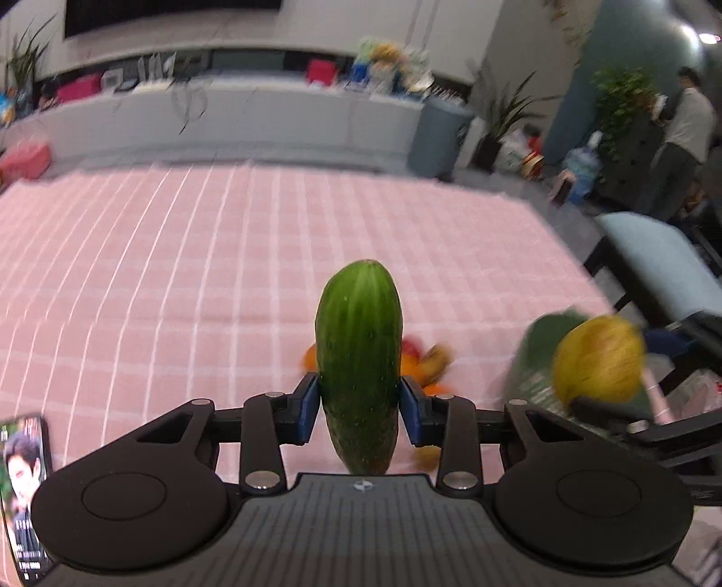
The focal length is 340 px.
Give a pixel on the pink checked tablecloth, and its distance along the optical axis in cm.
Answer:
(203,280), 32.5 cm

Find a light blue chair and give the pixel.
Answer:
(667, 267)

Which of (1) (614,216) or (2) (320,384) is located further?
(1) (614,216)

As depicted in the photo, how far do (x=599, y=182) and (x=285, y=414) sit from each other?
2.681 metres

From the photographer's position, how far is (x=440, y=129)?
4.482 feet

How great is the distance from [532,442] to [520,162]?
7.365 feet

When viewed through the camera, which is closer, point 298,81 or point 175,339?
point 175,339

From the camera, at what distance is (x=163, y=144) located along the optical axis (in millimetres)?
1289

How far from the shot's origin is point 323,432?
0.822ft

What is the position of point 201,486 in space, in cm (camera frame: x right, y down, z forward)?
(-3.2, 3.6, 5.3)

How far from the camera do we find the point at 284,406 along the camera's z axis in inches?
4.12

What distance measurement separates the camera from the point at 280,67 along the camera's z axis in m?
1.417

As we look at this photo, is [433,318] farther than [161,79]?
No

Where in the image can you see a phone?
(25, 492)

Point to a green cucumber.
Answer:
(358, 352)

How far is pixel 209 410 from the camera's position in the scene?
0.088 metres

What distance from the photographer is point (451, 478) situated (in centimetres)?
6.1

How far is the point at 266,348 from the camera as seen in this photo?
290mm

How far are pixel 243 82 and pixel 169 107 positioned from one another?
0.372 metres

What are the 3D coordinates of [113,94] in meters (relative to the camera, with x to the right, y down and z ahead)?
(-1.198, -0.992, 1.042)

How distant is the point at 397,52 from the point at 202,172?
1.470 meters
